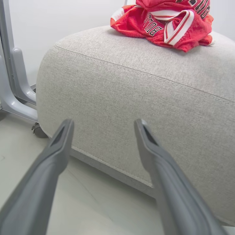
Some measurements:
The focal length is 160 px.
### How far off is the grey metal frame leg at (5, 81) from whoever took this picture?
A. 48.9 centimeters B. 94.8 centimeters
A

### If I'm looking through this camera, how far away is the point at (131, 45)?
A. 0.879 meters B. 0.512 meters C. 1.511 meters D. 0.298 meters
D

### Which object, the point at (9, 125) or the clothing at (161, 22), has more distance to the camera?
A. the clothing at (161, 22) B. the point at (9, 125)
B

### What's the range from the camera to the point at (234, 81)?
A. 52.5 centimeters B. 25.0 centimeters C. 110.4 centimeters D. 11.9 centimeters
B

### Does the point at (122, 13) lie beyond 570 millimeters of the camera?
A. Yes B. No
B

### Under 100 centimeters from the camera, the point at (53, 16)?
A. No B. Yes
B

